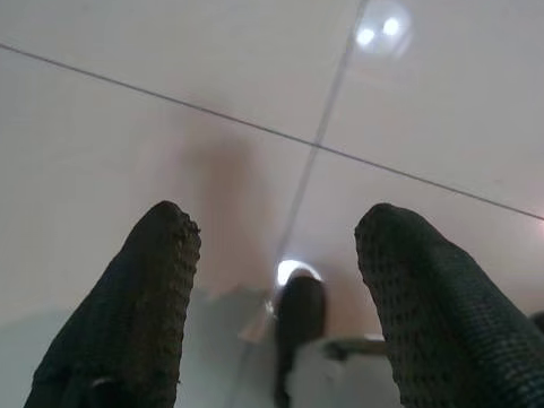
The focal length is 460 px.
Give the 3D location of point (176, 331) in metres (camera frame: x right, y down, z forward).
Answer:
(-0.018, 0.024, 0.082)

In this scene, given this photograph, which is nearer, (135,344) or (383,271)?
(135,344)

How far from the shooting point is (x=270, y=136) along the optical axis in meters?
0.681

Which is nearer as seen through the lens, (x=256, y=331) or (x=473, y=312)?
(x=473, y=312)

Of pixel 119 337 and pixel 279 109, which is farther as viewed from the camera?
pixel 279 109

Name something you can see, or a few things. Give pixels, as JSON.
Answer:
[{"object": "tiled floor", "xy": [158, 28]}]

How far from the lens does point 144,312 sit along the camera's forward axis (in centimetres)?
6.7

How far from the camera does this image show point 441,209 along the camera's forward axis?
26.39 inches

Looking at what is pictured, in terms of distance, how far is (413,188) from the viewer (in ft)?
2.206

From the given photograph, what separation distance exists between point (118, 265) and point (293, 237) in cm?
59.1

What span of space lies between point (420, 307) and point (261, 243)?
23.26 inches

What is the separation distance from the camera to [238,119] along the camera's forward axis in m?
0.686

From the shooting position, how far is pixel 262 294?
656 millimetres

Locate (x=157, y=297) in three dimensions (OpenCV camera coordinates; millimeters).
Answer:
(-18, 15, 71)

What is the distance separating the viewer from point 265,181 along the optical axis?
0.675 metres

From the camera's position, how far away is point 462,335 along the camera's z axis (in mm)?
64

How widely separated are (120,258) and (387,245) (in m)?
0.049

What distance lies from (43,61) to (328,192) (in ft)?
1.708
